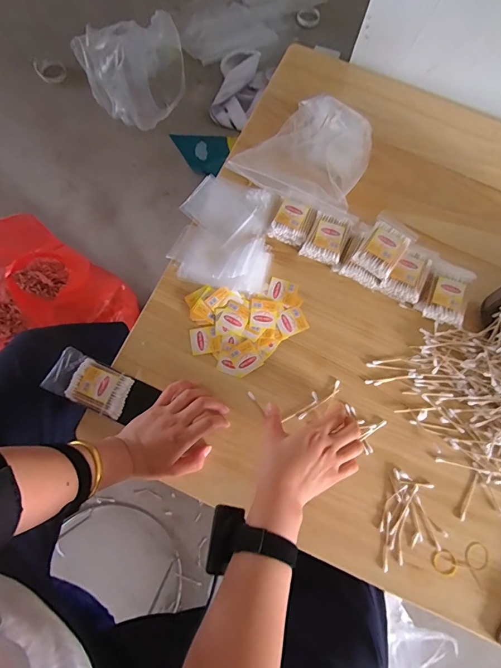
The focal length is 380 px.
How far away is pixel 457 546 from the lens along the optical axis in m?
0.496

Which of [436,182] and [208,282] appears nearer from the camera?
[208,282]

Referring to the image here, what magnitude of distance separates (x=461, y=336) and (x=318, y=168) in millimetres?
344

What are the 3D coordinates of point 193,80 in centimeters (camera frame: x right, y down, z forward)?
(-19.7, -87.2, 130.0)

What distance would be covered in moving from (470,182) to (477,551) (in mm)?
569

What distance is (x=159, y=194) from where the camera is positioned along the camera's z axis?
1184mm

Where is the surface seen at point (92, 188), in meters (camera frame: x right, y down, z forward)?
(-0.507, -0.466, 1.212)

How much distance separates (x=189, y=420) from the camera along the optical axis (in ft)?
1.597

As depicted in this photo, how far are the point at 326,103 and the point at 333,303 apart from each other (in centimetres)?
32.3

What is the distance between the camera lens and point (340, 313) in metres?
0.575

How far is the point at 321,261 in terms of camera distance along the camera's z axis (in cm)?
56.9

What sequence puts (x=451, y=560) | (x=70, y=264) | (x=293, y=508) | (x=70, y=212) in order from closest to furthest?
(x=293, y=508), (x=451, y=560), (x=70, y=264), (x=70, y=212)

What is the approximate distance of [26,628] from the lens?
1.205 ft

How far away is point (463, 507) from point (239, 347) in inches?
14.71

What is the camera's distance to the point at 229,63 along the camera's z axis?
1.298m

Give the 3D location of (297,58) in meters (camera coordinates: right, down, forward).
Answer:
(0.083, -0.493, 0.675)

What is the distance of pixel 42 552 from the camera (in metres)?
0.503

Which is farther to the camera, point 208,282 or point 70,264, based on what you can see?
point 70,264

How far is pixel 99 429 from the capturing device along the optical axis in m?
0.512

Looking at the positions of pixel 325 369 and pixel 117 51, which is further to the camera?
pixel 117 51

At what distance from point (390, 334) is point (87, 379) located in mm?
440

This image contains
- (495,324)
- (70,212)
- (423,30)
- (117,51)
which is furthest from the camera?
(70,212)

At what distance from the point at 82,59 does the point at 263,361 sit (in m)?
1.178
